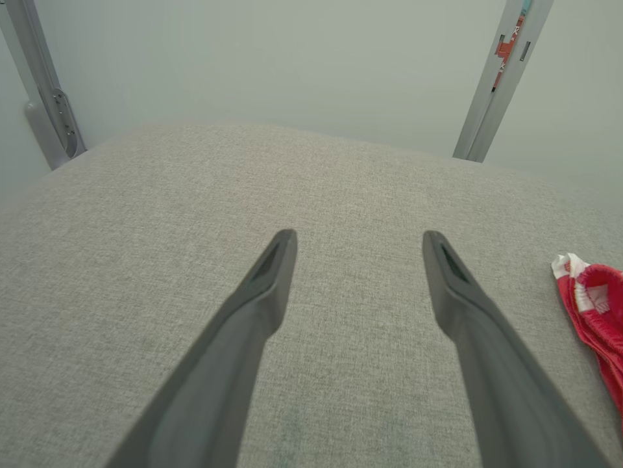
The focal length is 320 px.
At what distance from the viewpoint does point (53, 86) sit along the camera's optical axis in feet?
2.639

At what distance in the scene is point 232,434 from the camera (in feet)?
0.221

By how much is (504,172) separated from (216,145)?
1.173 feet

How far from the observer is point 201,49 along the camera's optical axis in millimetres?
690

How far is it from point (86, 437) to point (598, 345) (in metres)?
0.283

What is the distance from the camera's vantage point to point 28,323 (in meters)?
0.196

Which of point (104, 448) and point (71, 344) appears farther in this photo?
point (71, 344)

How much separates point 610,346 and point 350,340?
6.27 inches

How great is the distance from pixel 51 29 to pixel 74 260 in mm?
815

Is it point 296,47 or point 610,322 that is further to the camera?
point 296,47

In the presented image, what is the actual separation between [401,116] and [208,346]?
0.706 metres

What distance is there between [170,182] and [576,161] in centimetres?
81.4

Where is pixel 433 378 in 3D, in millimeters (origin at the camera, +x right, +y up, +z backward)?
(69, -82, -174)

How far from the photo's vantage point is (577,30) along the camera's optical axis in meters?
0.499

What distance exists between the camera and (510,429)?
0.051m

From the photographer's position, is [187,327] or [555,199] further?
[555,199]

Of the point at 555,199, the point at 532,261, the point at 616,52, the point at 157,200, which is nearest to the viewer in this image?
the point at 532,261

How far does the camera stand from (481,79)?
59.2 centimetres

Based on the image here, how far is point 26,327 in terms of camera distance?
0.636 feet

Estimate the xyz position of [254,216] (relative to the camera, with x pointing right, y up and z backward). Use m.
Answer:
(-0.046, 0.015, -0.271)

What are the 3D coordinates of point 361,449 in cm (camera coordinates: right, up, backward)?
(2.4, -10.4, -15.3)

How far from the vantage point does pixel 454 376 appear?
175 mm

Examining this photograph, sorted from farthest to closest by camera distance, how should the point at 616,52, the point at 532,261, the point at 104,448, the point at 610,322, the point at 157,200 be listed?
the point at 616,52
the point at 157,200
the point at 532,261
the point at 610,322
the point at 104,448
